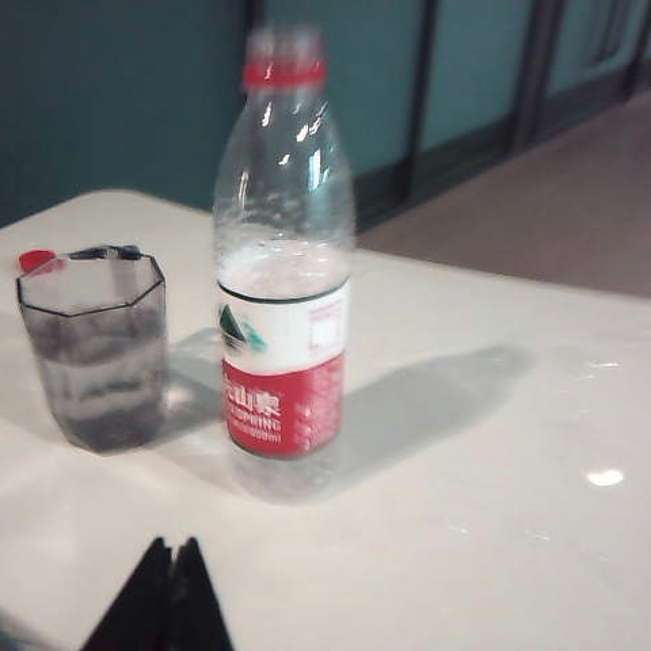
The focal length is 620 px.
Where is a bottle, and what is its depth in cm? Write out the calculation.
Pixel: (284, 209)
Edges: (216, 261), (349, 261)
Span in the image = 349 - 216 = 133 px
Physical span ~ 5.8 cm
Depth = focal length * physical span / span in the image = 620 * 5.8 / 133 = 27.0 cm
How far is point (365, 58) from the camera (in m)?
2.23
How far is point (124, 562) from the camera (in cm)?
30.6
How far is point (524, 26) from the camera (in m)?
2.93
